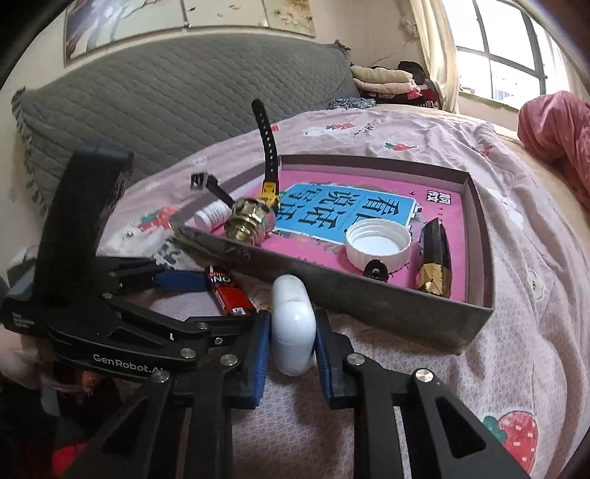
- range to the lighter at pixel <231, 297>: 163 mm
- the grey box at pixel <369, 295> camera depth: 116 mm
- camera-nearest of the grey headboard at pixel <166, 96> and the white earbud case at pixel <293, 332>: the white earbud case
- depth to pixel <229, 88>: 712 mm
